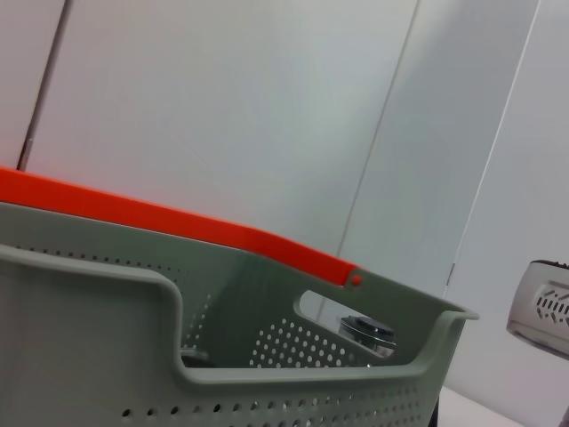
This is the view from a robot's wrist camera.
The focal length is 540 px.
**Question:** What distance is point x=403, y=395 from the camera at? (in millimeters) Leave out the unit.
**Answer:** 330

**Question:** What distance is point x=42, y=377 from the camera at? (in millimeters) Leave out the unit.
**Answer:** 174

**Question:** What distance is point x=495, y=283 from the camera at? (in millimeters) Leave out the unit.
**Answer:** 941

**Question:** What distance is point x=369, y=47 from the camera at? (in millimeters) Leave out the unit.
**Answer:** 646

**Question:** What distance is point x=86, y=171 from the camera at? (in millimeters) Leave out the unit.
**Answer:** 435

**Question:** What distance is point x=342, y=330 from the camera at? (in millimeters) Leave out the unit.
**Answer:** 638

